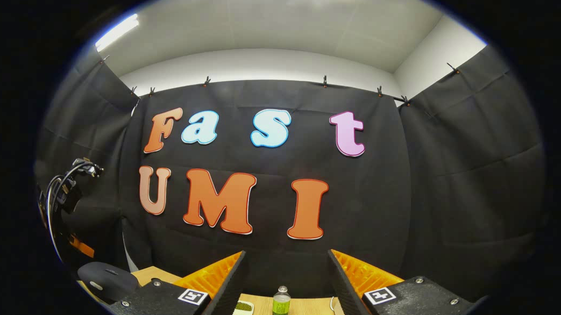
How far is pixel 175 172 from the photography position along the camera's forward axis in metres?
0.805

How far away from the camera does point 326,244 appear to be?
2.167 ft

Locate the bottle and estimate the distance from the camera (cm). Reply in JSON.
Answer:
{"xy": [282, 303], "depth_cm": 36.8}

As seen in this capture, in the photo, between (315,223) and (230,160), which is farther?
(230,160)

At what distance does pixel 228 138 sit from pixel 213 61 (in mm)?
2140

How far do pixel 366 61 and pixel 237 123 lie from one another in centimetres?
306.9

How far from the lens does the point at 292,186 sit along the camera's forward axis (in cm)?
76.7

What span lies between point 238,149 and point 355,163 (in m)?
0.587

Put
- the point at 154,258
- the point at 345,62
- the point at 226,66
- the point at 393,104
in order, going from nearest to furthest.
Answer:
the point at 154,258, the point at 393,104, the point at 226,66, the point at 345,62

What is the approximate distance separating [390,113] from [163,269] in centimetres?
185.3

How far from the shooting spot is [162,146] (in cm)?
86.9

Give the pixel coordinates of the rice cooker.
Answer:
(106, 281)

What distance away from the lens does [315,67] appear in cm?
221.8

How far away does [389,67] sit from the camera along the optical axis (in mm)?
2456

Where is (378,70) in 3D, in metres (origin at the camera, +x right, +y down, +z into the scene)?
(1.826, -1.981, 2.513)

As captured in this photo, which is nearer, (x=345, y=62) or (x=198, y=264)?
(x=198, y=264)

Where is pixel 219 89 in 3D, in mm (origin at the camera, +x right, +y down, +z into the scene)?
(-402, -518, 1010)

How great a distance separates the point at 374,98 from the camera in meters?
1.045

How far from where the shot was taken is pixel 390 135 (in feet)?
2.958
